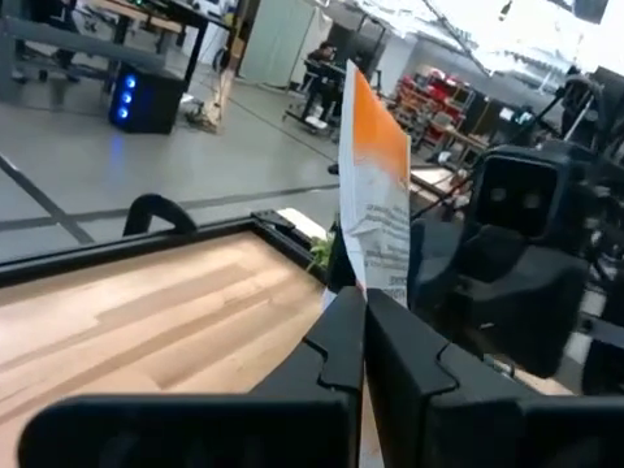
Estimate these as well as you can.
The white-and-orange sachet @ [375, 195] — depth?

0.11 m

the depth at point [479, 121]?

4.60 m

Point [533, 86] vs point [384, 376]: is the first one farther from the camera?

Yes

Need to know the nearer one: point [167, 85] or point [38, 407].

Point [38, 407]

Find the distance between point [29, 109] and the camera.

3.09 m

